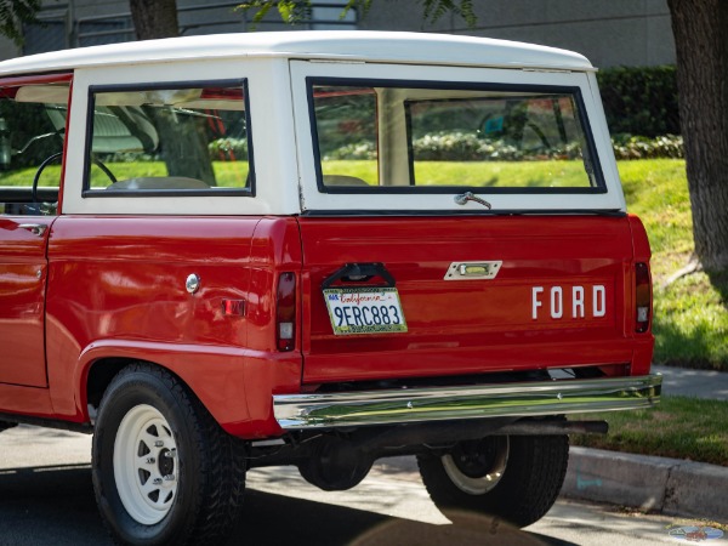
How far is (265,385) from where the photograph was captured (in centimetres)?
530

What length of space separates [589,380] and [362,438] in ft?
3.12

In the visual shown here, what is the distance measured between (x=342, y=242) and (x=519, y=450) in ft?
5.38

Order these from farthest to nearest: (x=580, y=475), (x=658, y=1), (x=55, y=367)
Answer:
(x=658, y=1) > (x=580, y=475) > (x=55, y=367)

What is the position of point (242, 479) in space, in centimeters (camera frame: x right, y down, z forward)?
(-47, 80, 561)

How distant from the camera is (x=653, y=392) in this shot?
602 centimetres

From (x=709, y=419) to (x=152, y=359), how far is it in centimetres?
373

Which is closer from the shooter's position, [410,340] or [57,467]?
[410,340]

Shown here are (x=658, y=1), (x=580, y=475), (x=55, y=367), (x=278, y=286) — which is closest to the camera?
(x=278, y=286)

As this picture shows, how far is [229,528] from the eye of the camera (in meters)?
5.60

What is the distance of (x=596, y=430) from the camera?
602 cm

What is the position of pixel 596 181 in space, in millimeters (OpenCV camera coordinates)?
(1014, -400, 6355)

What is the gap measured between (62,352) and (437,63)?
200 centimetres

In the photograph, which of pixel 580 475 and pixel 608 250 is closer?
pixel 608 250

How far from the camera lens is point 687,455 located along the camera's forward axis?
24.3 ft

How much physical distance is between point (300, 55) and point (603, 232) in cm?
148

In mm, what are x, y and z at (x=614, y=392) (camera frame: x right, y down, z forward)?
(1017, 485, 5914)

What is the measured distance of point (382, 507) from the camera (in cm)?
724

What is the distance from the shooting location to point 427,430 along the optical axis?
5703mm

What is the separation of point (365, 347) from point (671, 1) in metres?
7.70

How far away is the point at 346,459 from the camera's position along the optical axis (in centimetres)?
592

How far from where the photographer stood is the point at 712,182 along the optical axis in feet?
40.4
